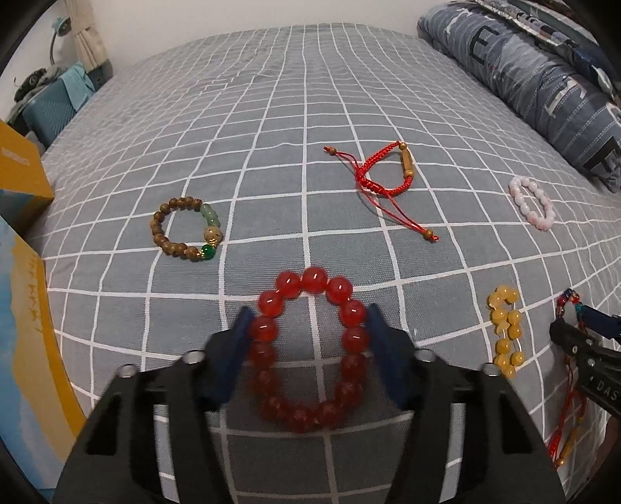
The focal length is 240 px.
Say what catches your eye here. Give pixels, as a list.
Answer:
- red bead bracelet (310,349)

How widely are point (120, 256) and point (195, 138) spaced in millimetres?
161

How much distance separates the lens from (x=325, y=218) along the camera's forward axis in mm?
150

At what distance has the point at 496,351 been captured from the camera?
10.0cm

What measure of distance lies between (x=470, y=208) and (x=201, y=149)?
0.849 ft

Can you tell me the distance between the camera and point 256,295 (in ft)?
0.404

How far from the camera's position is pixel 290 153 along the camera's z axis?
19.6 cm

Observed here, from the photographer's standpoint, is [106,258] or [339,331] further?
[106,258]

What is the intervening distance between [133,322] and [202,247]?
0.066 meters

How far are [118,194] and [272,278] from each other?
0.637 feet

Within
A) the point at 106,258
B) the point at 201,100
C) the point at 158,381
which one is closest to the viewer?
the point at 158,381

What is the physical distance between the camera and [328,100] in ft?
0.915

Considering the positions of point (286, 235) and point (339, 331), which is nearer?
point (339, 331)

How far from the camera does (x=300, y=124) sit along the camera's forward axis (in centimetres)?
23.2

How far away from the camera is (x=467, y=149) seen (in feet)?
0.707

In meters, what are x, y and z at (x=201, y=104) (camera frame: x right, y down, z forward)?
(-0.174, -0.243, 0.301)

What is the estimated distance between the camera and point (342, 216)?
0.151m

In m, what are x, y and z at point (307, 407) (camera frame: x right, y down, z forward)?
(-0.001, 0.071, 0.094)
